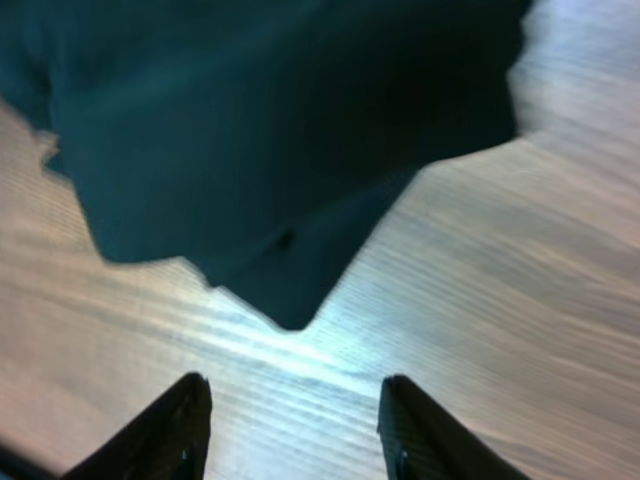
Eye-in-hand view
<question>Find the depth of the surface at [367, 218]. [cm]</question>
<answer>I'd estimate 20.4 cm.</answer>
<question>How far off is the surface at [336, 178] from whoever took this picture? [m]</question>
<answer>Estimated at 0.200 m.</answer>
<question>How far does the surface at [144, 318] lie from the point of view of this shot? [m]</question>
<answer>Somewhere near 0.255 m.</answer>
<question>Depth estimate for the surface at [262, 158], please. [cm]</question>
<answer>The camera is 20.4 cm from the surface at [262, 158].</answer>
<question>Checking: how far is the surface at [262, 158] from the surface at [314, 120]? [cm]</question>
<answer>About 3.0 cm apart.</answer>
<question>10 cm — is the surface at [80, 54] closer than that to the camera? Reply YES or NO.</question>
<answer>NO</answer>
